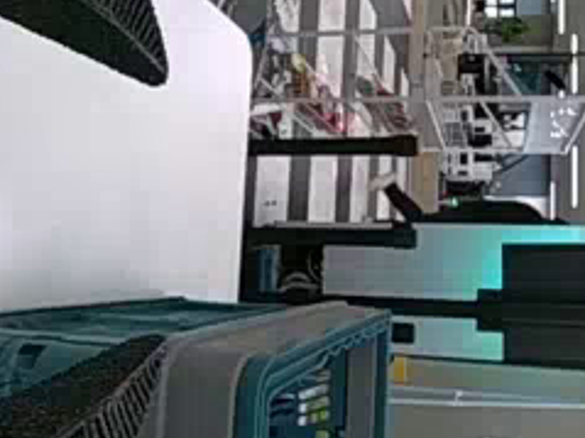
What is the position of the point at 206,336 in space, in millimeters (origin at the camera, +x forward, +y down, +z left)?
(279, 59, 42)

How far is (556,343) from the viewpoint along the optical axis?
133.2 cm

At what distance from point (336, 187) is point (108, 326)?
3.228 metres

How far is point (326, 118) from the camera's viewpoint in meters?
2.133

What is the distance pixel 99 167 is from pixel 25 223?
85mm

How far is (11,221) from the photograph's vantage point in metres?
0.405

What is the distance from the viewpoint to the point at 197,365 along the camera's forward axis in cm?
24.9

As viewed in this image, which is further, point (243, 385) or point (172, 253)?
point (172, 253)

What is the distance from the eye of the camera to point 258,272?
2.392 meters

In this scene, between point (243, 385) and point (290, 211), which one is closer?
point (243, 385)

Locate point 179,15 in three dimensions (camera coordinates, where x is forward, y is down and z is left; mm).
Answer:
(592, -220, 119)

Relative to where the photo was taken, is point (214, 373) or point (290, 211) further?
point (290, 211)

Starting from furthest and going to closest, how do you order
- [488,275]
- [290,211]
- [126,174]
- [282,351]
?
[290,211] → [488,275] → [126,174] → [282,351]

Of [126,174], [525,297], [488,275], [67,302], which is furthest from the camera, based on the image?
[488,275]

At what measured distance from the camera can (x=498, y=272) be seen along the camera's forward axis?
207.4cm

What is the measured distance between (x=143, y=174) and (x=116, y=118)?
60mm

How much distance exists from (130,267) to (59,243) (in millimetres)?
84

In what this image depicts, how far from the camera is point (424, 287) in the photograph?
2179 millimetres

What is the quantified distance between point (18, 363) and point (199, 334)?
9.1 centimetres

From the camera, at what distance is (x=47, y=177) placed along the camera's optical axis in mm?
433

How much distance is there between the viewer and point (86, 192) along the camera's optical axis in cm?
46.8

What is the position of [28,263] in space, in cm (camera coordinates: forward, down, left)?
(41.8, 3.2, 18.9)

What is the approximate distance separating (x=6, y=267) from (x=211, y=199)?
26.8cm
